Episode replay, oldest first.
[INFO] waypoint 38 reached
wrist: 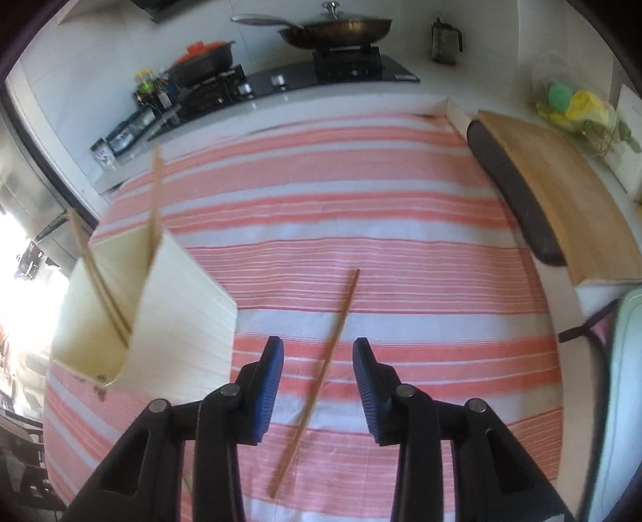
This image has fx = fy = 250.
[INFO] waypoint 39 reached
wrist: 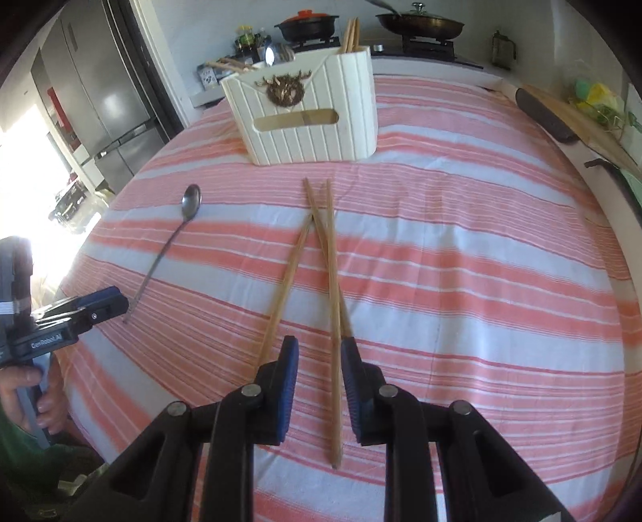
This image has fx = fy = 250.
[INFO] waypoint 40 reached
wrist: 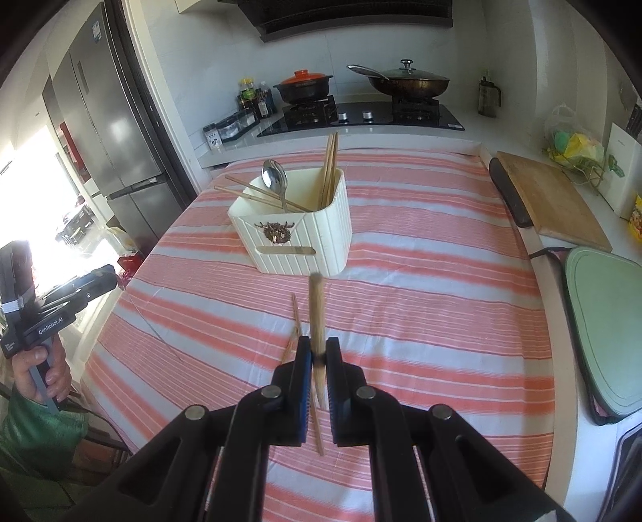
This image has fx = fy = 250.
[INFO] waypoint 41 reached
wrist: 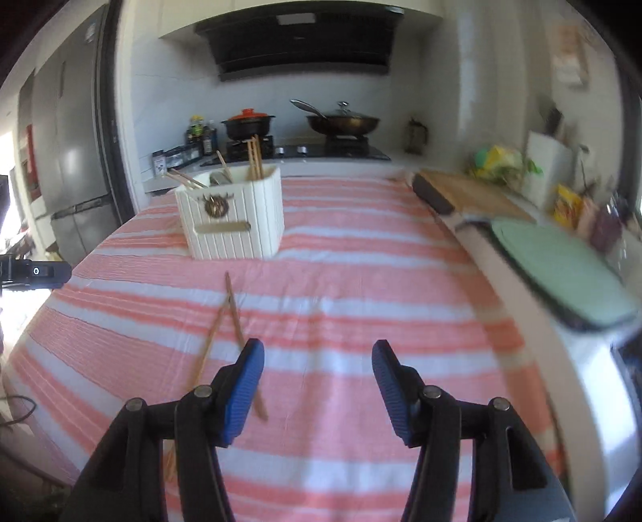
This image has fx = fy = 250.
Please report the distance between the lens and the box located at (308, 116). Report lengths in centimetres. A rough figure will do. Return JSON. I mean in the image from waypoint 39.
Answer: {"value_cm": 21}
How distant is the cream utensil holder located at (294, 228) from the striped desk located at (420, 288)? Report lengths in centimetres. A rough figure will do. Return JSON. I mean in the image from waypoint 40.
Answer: {"value_cm": 20}
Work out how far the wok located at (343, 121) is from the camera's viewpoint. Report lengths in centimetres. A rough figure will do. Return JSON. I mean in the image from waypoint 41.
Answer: {"value_cm": 81}
